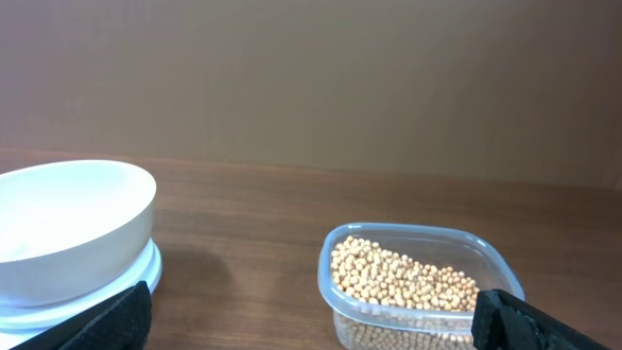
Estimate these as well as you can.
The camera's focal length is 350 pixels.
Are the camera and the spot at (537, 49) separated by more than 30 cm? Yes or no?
Yes.

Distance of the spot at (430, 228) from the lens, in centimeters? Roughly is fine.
I'd say 34 cm.

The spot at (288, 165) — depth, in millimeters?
I'd estimate 641 mm.

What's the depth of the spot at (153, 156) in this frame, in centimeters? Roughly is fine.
65 cm, roughly.

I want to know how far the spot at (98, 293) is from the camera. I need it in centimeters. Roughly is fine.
Roughly 28 cm.

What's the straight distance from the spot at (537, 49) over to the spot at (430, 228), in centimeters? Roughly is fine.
roughly 39 cm

